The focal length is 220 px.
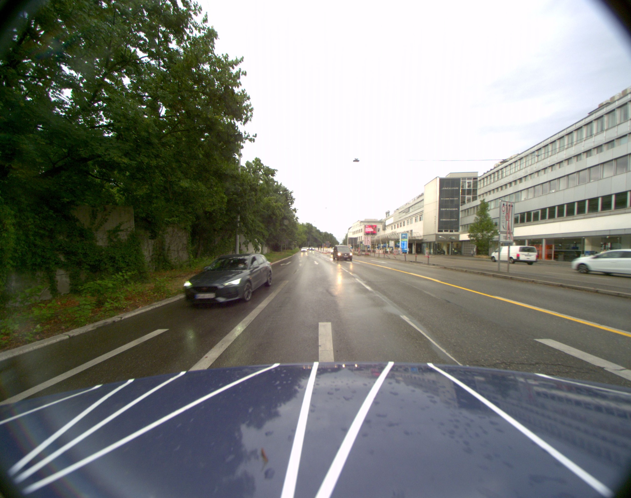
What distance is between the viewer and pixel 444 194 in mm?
53558

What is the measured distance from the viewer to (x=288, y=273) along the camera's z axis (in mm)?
14526

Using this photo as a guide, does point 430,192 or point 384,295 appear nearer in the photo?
point 384,295

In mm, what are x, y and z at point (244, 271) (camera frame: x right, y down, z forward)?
(-2681, 717, 8170)

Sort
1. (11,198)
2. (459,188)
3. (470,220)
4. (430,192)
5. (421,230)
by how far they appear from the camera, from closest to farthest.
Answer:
1. (11,198)
2. (470,220)
3. (459,188)
4. (430,192)
5. (421,230)

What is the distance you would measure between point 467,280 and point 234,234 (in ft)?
57.6

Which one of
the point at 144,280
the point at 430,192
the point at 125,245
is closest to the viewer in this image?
the point at 125,245

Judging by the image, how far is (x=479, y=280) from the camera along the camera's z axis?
1049 centimetres

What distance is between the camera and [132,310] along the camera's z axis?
20.9 feet

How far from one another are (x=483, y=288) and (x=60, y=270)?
14.7 metres

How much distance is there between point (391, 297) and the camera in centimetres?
722

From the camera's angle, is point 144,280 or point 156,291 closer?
point 156,291

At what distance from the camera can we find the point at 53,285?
22.9 feet

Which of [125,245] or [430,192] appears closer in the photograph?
[125,245]

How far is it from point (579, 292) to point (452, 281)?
375 cm

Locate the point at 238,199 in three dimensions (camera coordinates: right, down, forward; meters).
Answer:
(-5.39, -3.56, 15.28)

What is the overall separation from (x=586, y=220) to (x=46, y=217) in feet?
139

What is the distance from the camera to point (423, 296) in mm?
7151

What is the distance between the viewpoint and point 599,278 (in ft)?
38.8

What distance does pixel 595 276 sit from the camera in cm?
1229

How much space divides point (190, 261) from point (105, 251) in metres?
5.47

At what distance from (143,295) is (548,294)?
1290cm

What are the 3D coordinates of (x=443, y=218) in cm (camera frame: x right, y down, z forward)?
(3071, -786, 5377)
